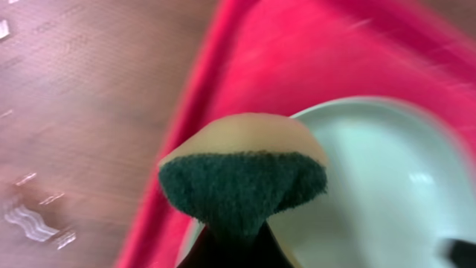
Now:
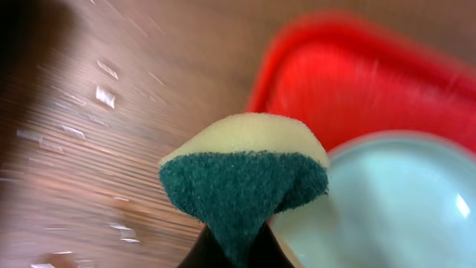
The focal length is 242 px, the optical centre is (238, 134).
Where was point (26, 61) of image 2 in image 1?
out of view
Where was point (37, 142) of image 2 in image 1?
out of view
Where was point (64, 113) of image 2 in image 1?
out of view
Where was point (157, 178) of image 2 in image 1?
[71, 148]
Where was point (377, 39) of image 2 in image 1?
out of view
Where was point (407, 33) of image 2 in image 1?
out of view
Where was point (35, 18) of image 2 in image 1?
out of view
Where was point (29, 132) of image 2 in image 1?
out of view
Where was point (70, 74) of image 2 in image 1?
out of view
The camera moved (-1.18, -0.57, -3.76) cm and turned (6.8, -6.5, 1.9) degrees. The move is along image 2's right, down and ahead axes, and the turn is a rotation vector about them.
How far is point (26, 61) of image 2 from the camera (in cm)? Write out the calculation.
Same point in image 1: out of view, so can't triangulate
Depth by eye ≈ 14.9 cm
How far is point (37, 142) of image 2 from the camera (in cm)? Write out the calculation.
Same point in image 1: out of view, so can't triangulate
Depth by eye ≈ 14.6 cm
